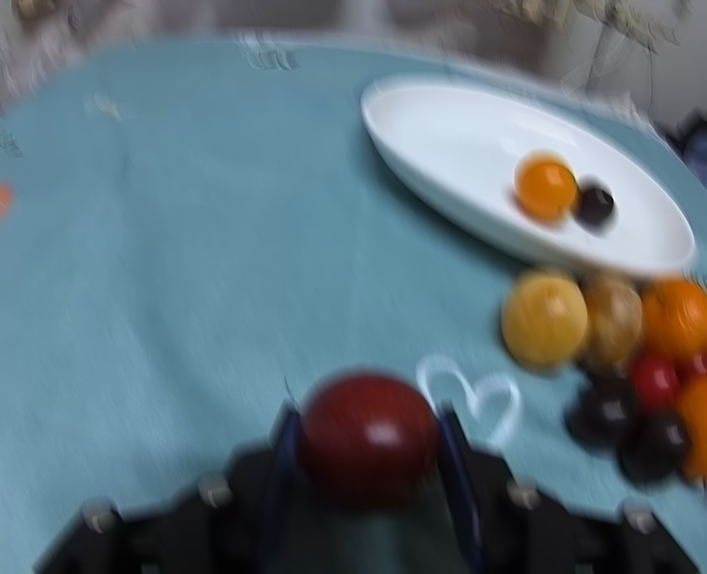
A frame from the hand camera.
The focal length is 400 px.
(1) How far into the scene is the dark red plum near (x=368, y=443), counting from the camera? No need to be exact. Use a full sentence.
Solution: From the lens, the dark red plum near (x=368, y=443) is about 9 centimetres away.
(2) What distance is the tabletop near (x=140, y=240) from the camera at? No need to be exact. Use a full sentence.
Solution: Measured from the camera, the tabletop near (x=140, y=240) is 17 centimetres away.
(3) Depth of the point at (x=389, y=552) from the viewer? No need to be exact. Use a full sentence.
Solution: The point at (x=389, y=552) sits 10 centimetres from the camera.
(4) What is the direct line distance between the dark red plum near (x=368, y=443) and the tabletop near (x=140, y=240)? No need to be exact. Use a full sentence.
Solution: The actual distance between the dark red plum near (x=368, y=443) and the tabletop near (x=140, y=240) is close to 14 centimetres.
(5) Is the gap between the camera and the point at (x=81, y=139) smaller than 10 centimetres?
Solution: no
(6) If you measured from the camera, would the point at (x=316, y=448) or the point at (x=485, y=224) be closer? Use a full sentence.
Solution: In this photo, of the point at (x=316, y=448) and the point at (x=485, y=224), the one closer to the camera is the point at (x=316, y=448).
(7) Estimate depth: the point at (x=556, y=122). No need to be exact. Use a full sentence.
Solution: The distance from the camera to the point at (x=556, y=122) is 32 centimetres.
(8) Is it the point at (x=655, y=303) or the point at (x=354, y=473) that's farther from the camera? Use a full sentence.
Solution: Given the point at (x=655, y=303) and the point at (x=354, y=473), the farther one from the lens is the point at (x=655, y=303).
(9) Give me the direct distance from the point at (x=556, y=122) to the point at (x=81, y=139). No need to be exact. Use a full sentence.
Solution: As the crow flies, the point at (x=556, y=122) to the point at (x=81, y=139) is 40 centimetres.
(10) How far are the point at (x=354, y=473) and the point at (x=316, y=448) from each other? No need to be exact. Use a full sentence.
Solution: The point at (x=316, y=448) lies at a distance from the point at (x=354, y=473) of about 1 centimetre.
